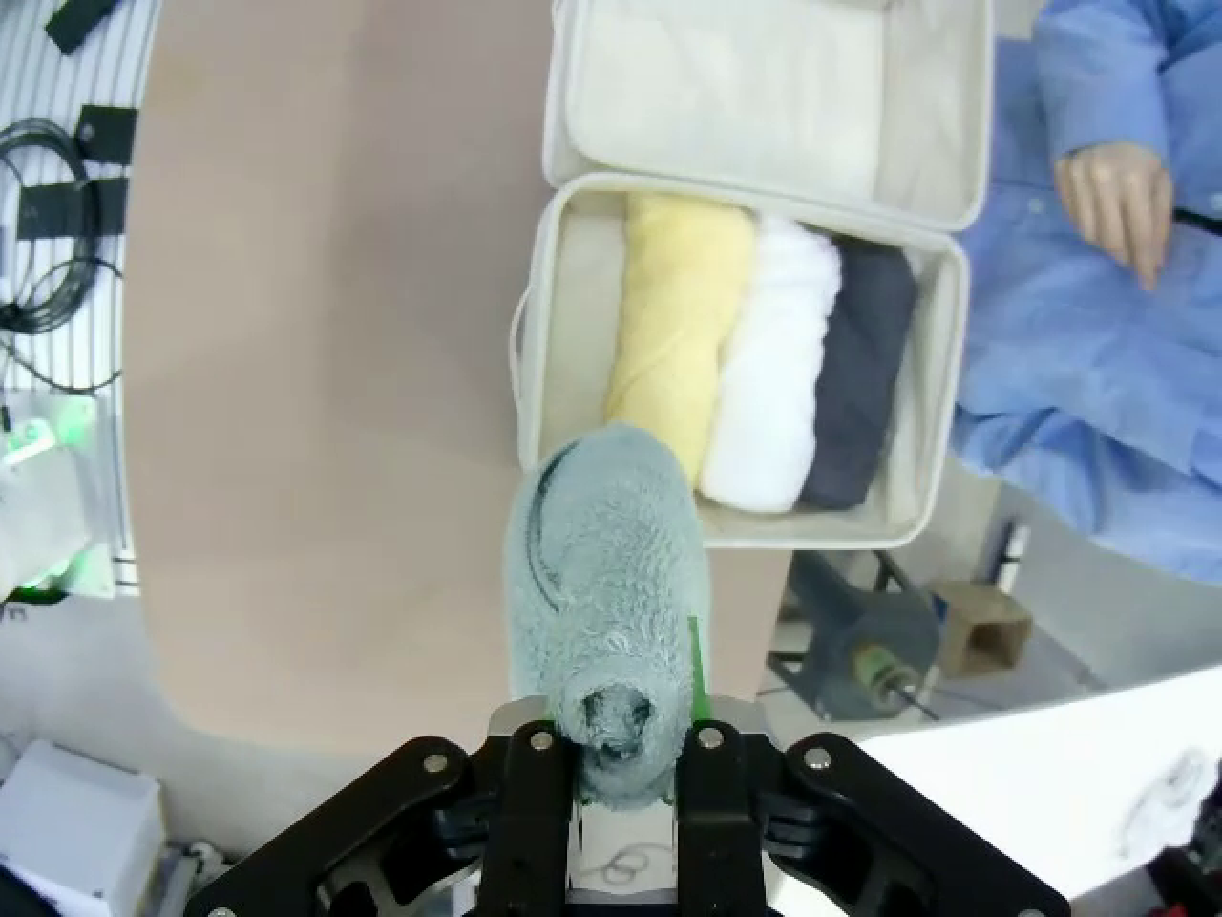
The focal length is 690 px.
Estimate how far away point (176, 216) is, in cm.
43.9
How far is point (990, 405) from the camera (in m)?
0.534
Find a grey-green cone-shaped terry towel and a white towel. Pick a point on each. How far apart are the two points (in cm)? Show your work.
Grey-green cone-shaped terry towel: at (604, 549), depth ≈ 15.4 cm
White towel: at (760, 449), depth ≈ 47.1 cm
Difference across the image ≈ 11.0 cm
Depth difference = 47.1 - 15.4 = 31.7 cm
Distance = √(difference across the image² + depth difference²) = √(11.0² + 31.7²) = 33.6 cm
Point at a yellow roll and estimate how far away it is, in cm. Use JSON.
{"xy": [690, 247], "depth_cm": 43.4}
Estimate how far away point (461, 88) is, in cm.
45.0
